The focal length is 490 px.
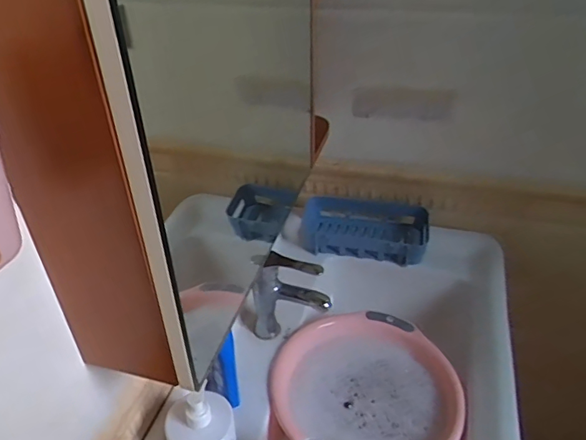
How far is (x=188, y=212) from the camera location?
1255 millimetres

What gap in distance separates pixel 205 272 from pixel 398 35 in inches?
27.88

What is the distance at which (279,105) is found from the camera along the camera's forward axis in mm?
1093

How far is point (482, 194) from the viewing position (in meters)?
1.30

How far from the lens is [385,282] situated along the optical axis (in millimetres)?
1115

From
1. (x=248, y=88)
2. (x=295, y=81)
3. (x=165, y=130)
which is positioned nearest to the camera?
(x=295, y=81)

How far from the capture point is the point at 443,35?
100.9cm

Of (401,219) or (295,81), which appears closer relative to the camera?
(295,81)

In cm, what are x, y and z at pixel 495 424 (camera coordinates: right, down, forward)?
(31.5, 31.7, 76.5)

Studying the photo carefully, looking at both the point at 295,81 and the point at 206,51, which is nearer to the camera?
the point at 295,81

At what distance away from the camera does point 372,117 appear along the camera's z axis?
41.50 inches

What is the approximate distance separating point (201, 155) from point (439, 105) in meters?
0.62

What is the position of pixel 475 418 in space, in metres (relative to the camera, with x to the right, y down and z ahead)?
(0.283, 0.306, 0.761)

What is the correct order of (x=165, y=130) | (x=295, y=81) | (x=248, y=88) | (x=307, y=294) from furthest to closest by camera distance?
(x=165, y=130) → (x=248, y=88) → (x=295, y=81) → (x=307, y=294)

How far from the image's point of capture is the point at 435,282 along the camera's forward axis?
1.08 metres

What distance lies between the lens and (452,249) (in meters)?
1.17

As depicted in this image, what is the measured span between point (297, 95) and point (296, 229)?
310 millimetres

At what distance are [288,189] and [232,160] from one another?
171 mm

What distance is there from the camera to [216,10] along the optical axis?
3.503 ft

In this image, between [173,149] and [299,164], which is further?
[173,149]

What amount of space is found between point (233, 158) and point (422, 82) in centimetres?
49.4

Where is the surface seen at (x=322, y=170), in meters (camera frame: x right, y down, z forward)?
(0.073, -0.120, 1.197)

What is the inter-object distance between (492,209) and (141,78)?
3.249 ft
